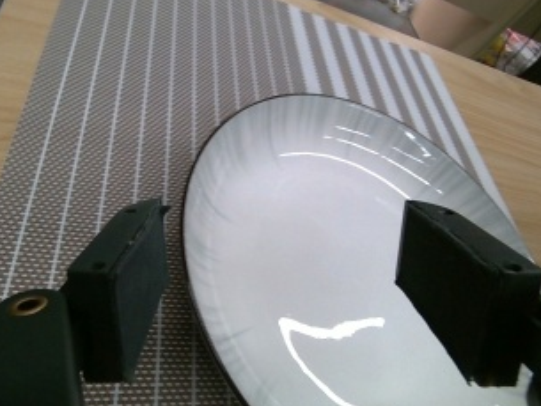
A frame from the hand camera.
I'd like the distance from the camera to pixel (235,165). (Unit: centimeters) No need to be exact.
The depth is 17 centimeters.

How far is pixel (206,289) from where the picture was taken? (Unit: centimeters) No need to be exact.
Around 13 centimeters.

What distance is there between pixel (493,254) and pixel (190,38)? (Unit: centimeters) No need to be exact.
My estimate is 21 centimeters.

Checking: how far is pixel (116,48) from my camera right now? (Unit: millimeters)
About 200 millimeters from the camera.

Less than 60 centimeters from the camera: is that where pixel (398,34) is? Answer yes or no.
Yes

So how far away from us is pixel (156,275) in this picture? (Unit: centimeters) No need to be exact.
Roughly 9 centimeters from the viewpoint.

